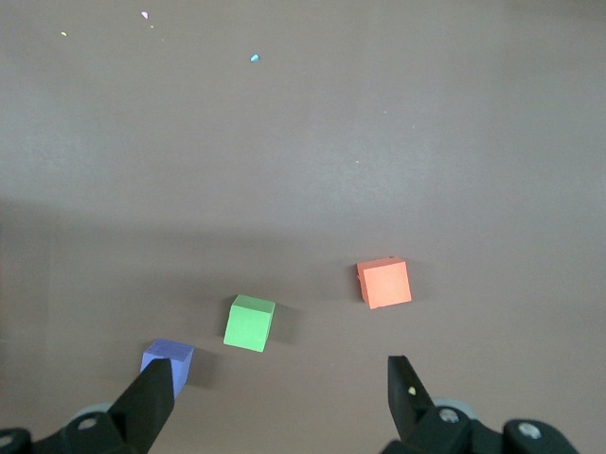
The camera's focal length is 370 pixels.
(1) Trading the positions of the purple cube at (169,348) and the orange cube at (384,284), which of them, the purple cube at (169,348) or the orange cube at (384,284), moves to the left?
(a) the orange cube
(b) the purple cube
Solution: a
(2) Moving the center of a region of interest from the orange cube at (384,284) over to the green cube at (250,323), is the horizontal move to the right or left?
(a) left
(b) right
Solution: a
(3) After a vertical flip of this frame, where would the purple cube at (169,348) appear: right or left?
(a) left
(b) right
Solution: a
